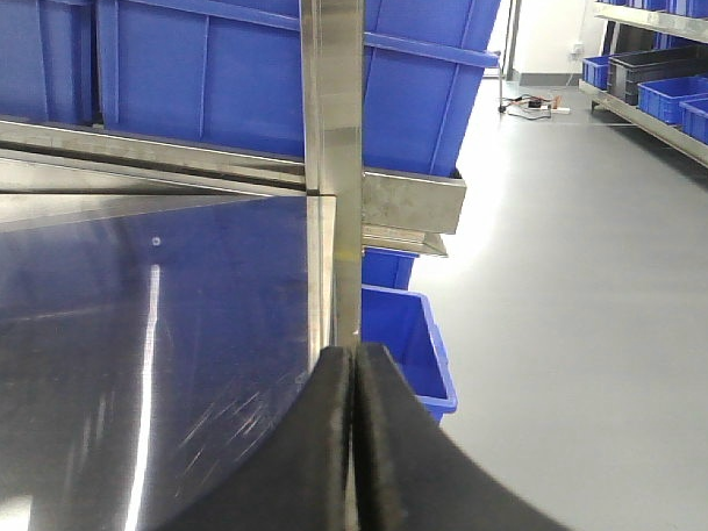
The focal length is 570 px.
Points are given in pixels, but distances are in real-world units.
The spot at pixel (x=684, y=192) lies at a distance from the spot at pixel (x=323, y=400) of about three hundred twenty-three centimetres.
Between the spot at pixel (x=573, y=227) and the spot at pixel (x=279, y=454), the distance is two hundred fifty-eight centimetres.
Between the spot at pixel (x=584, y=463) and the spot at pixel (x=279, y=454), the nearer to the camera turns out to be the spot at pixel (x=279, y=454).
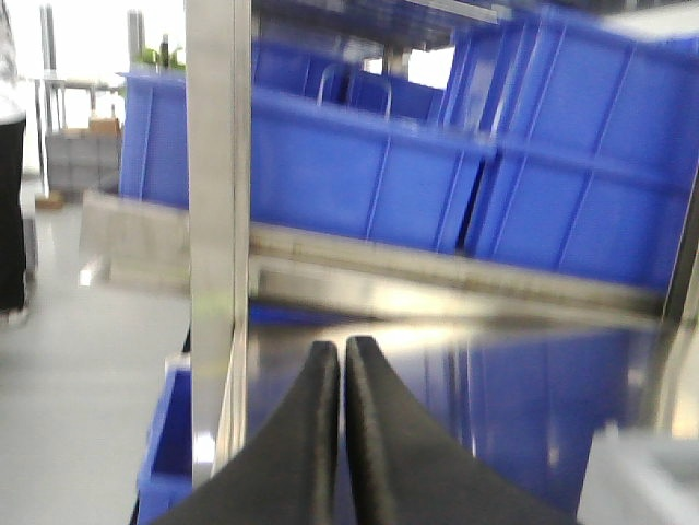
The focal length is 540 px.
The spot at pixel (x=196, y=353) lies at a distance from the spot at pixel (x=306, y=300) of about fourteen centimetres.
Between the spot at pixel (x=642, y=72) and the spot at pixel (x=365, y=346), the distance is seventy-four centimetres.
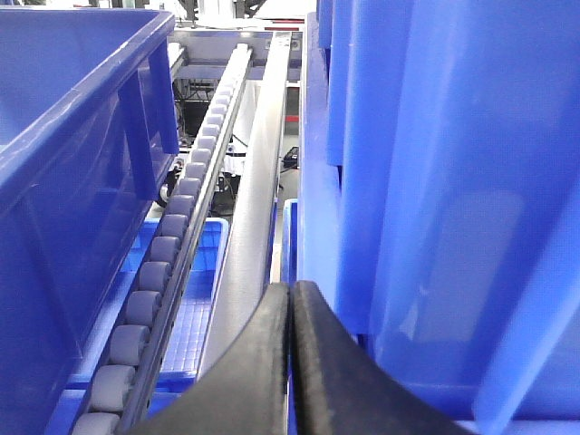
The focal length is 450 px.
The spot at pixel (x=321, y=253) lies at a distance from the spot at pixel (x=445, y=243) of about seven centimetres.
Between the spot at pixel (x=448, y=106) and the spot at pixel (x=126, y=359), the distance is thirty-one centimetres.
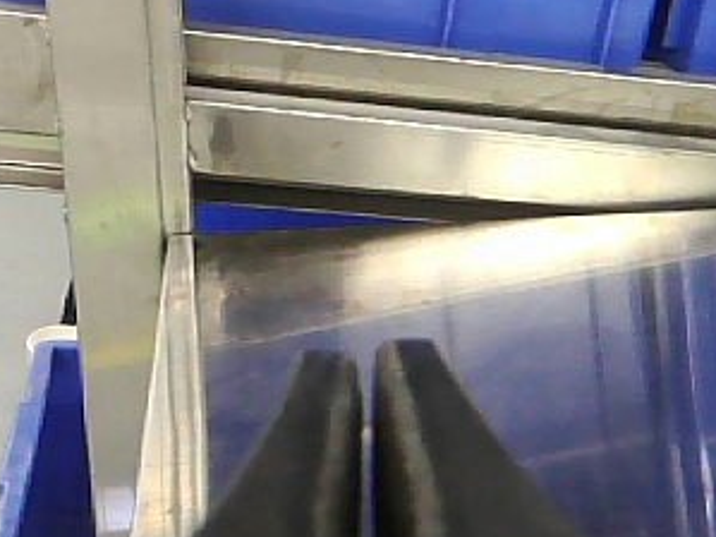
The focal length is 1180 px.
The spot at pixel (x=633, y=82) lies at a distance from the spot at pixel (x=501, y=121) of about eight centimetres.
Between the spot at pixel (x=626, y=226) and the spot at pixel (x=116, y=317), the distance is twenty-eight centimetres.
